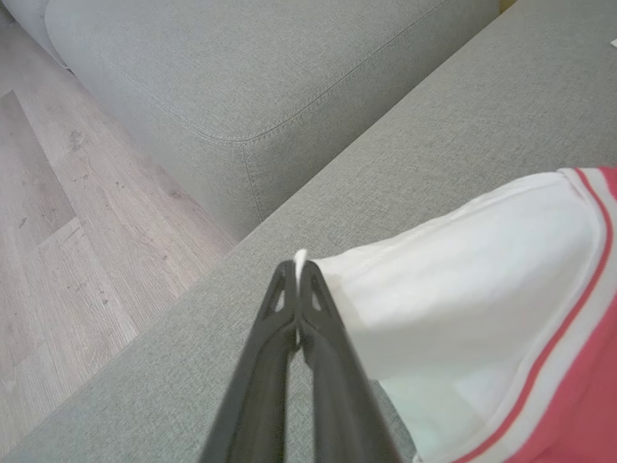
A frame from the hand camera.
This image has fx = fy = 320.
1. Camera distance of point (183, 103) in inches?
15.9 inches
2. I'd like the distance from the camera to point (436, 36). Measure in inches.
17.1 inches
3. Distance of point (432, 32) from the lens in inches?
17.0 inches
4. Give me the range from the camera to point (17, 50). Measure in inches.
67.5 inches
